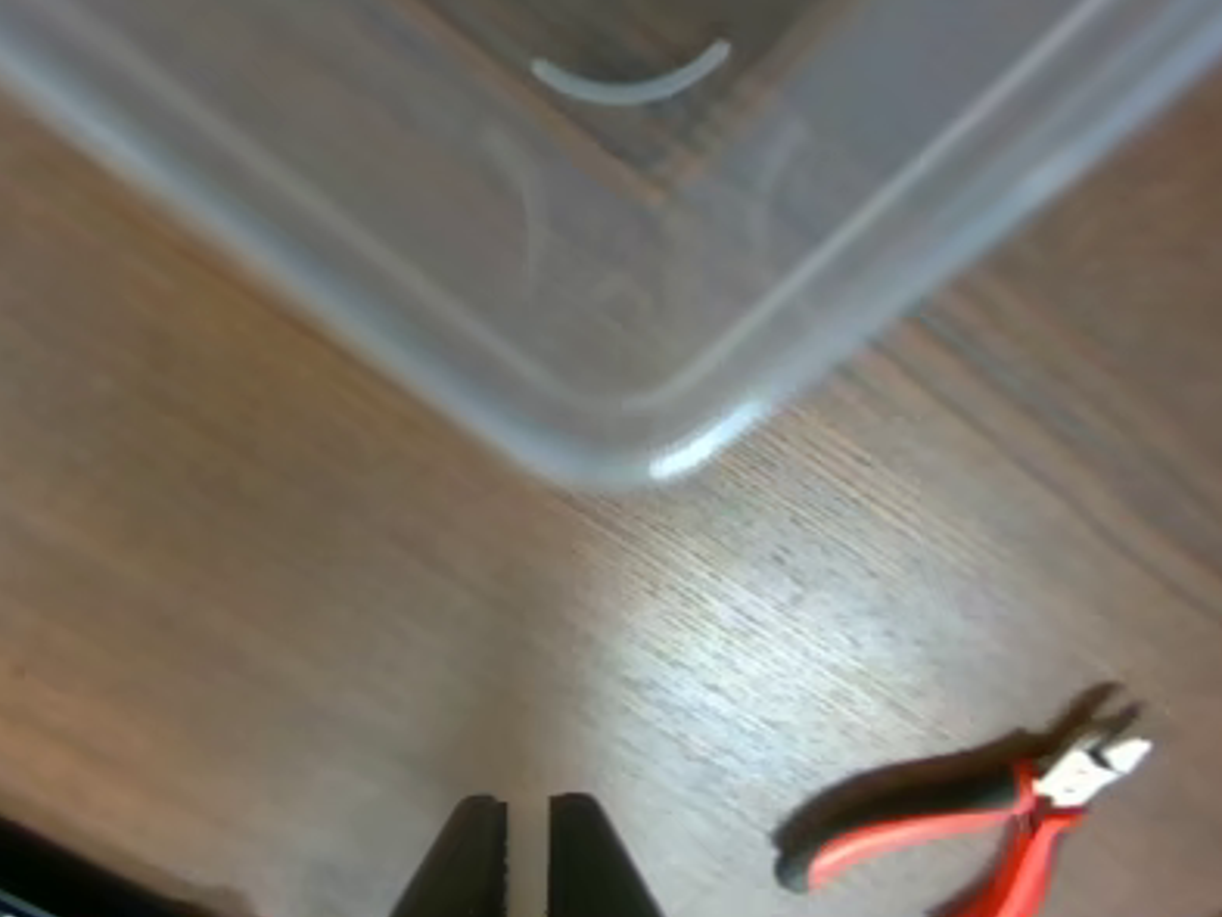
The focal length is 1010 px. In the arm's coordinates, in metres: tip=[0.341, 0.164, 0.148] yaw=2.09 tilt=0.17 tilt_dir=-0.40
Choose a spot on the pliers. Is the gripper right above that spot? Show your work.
Pliers: at (1030, 794)
Going straight down, the gripper lands at: (608, 285)
Gap right in the picture ≈ 0.122 m
Gap up in the picture ≈ -0.134 m
Picture right, in the arm's axes = (cos(yaw), sin(yaw)) = (cos(2.09), sin(2.09)) = (-0.496, 0.868)
Picture up, in the arm's axes = (-sin(yaw), cos(yaw)) = (-0.868, -0.496)
Move = gap right * picture right + gap up * picture up = 0.122 * (-0.496, 0.868) + (-0.134) * (-0.868, -0.496) = (0.056, 0.172) m
New position = tip + move = (0.341, 0.164) + (0.056, 0.172) = (0.397, 0.336) m
Length of the move = sqrt(0.056^2 + 0.172^2) = 0.181 m
Lined up (within 0.02 m)? 0.181 >= 0.02, so no
